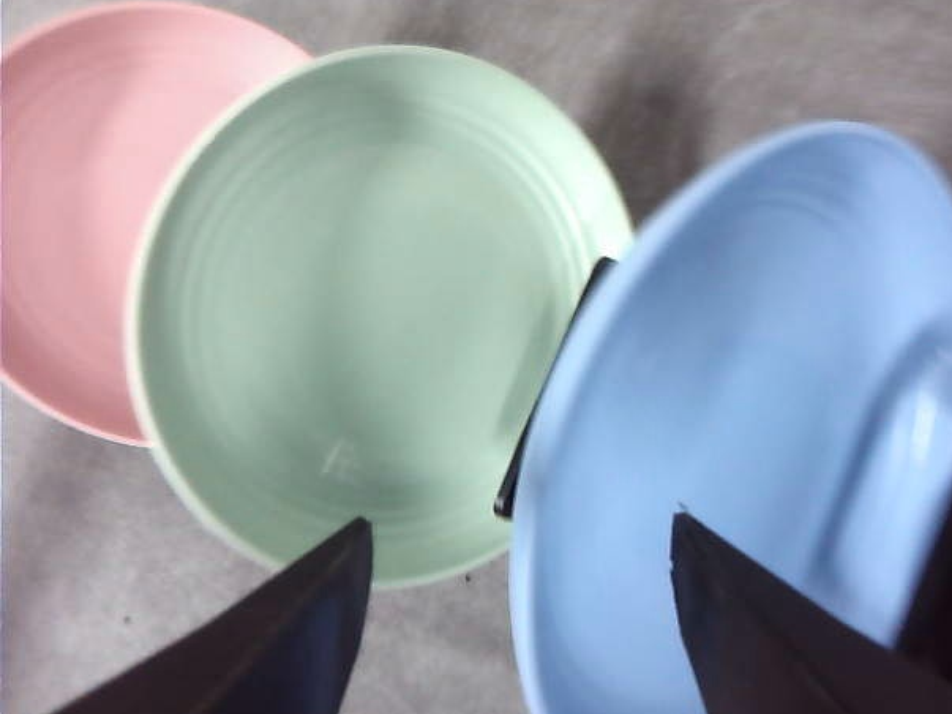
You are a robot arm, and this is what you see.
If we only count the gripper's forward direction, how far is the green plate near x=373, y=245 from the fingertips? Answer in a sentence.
Measured along the approach axis, the fingertips are short of the green plate near x=373, y=245 by 0.174 m.
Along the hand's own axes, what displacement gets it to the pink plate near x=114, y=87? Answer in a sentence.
In the tool frame, the offset from the fingertips to the pink plate near x=114, y=87 is 0.175 m to the left, 0.074 m up and 0.229 m forward.
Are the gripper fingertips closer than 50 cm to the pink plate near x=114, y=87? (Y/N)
Y
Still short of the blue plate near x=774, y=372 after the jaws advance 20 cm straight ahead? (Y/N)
N
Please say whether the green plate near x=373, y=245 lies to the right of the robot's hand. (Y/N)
N
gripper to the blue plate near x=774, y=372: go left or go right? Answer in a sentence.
With respect to the fingers, the blue plate near x=774, y=372 is located on the right.
